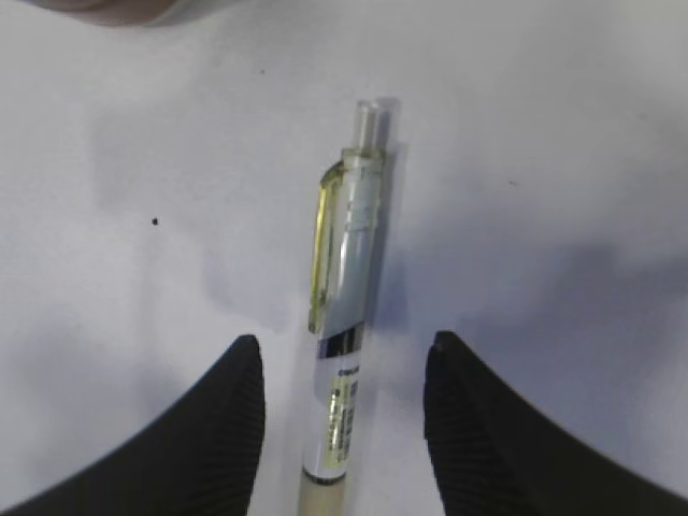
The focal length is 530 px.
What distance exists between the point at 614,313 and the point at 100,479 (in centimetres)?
11.1

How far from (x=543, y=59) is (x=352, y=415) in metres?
0.098

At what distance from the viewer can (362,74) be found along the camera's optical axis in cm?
13.0

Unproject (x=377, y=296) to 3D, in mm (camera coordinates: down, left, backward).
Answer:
(15, -8, -137)

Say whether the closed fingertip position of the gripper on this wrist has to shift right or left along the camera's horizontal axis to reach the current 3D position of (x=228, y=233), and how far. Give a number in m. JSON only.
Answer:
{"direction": "left", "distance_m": 0.031}

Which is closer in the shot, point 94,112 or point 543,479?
point 543,479

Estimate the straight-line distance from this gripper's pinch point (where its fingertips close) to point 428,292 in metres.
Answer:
0.028

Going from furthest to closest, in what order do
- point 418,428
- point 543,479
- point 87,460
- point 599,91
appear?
point 87,460
point 418,428
point 599,91
point 543,479

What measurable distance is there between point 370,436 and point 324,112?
0.087 m

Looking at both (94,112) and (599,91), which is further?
(94,112)

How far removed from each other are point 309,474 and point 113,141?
0.104m

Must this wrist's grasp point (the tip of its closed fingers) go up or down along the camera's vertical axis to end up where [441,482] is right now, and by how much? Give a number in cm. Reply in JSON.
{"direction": "down", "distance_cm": 2.4}

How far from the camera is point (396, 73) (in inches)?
5.04

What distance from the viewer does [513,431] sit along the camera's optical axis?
78mm

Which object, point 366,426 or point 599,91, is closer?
point 599,91

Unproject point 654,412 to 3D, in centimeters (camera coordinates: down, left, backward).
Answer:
(4.2, -7.3, -12.6)

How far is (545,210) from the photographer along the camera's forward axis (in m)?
0.125

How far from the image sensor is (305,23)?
0.131 metres

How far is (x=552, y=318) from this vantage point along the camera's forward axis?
0.128 metres

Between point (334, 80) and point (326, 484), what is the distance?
103mm

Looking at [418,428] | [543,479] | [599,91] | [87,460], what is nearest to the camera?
[543,479]

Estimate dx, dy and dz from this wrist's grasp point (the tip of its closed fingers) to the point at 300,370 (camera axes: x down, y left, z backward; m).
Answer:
(0.011, 0.011, -0.023)

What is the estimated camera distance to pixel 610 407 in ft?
0.421

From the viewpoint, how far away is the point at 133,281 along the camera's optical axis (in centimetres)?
15.2

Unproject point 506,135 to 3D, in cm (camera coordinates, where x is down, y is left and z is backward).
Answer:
(-2.4, -3.8, -12.5)

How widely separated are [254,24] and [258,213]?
4.8 cm

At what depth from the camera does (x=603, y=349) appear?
12.7 centimetres
